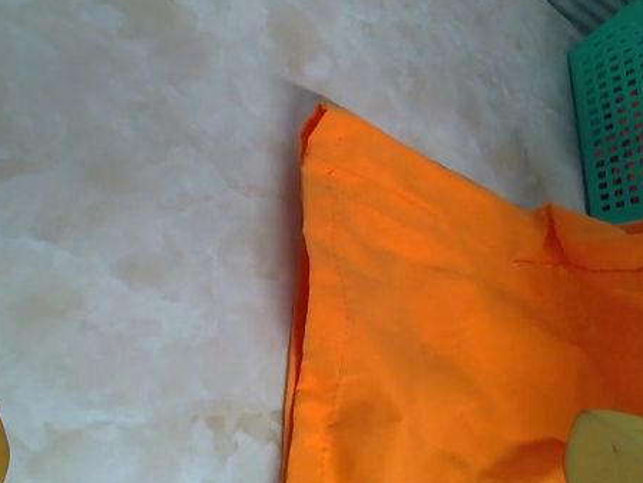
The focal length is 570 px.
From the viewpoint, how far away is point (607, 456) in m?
0.088

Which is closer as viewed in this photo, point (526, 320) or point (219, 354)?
point (219, 354)

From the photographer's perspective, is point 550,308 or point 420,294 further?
point 550,308

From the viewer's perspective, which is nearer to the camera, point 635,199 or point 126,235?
point 126,235

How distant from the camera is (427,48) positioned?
16.53 inches

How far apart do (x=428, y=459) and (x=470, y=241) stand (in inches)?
5.53

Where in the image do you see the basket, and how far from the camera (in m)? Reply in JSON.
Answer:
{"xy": [642, 96], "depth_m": 0.503}

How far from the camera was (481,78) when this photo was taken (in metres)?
0.465

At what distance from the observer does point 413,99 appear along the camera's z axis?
0.397 m

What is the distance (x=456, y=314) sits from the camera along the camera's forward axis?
0.363 metres

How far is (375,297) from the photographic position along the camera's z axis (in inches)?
12.55

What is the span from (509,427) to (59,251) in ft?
0.977

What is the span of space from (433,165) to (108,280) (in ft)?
0.716

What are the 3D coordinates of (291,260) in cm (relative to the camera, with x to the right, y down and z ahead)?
(-1.6, 1.0, 29.9)

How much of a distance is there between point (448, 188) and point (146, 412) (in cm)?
23.3

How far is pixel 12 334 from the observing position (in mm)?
202

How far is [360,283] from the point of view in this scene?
1.024 ft

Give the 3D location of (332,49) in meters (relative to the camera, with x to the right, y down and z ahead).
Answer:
(0.007, -0.120, 0.350)
